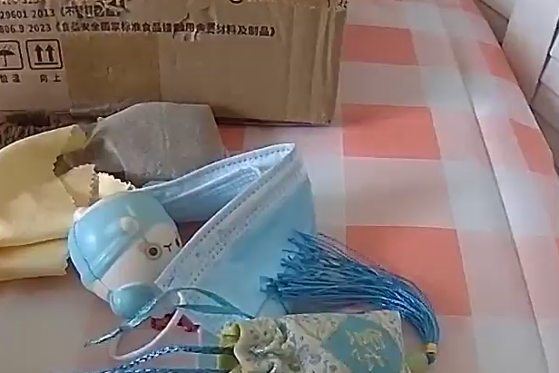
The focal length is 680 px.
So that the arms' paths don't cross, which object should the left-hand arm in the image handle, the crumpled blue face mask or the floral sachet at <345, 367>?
the crumpled blue face mask
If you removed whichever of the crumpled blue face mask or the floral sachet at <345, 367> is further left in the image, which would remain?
the floral sachet
